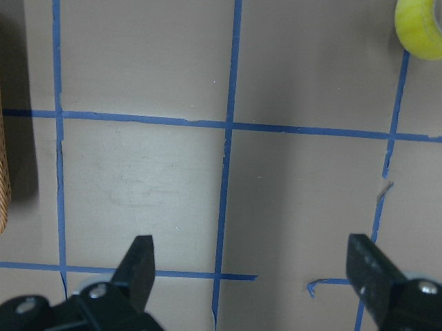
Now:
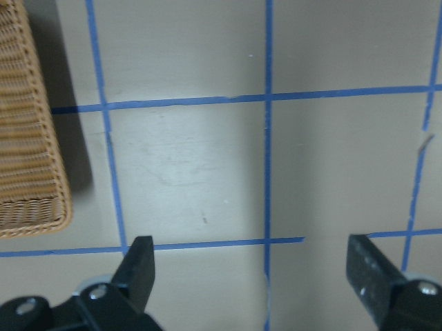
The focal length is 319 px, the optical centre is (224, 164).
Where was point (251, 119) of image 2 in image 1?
[210, 145]
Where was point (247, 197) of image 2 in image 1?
[199, 226]
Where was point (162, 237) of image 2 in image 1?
[105, 260]
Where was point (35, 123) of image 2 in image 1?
out of view
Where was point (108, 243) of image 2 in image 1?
[45, 260]
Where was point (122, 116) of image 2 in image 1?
[76, 126]
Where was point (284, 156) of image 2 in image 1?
[241, 187]
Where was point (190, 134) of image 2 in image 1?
[145, 153]
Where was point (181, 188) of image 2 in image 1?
[130, 209]
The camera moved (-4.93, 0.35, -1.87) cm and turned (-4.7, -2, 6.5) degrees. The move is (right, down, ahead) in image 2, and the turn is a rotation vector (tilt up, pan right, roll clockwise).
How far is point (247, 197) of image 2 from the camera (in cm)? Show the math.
In image 1: (199, 226)
Lens distortion: small
Corrected for the turn = (199, 226) rotated by (4.7, 2, -6.5) degrees = (216, 201)
Parallax in x = 216 - 247 = -31 px
Pixels from centre = 216 - 224 = -8 px
Depth = (focal length * move right - pixels from centre * move ahead) / parallax = (319 * (-4.93) - (-8) * (-1.87)) / (-31) = (-1572.67 - 14.96) / (-31) = -1587.63 / (-31) = 51.2 cm
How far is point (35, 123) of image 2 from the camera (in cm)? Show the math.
In image 1: out of view, so can't triangulate
Depth ≈ 45.9 cm
